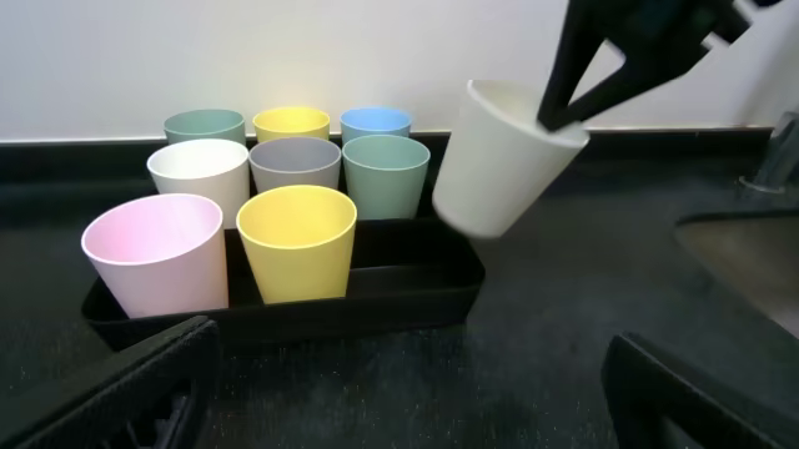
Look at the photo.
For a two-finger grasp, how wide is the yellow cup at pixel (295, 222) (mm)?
63 mm
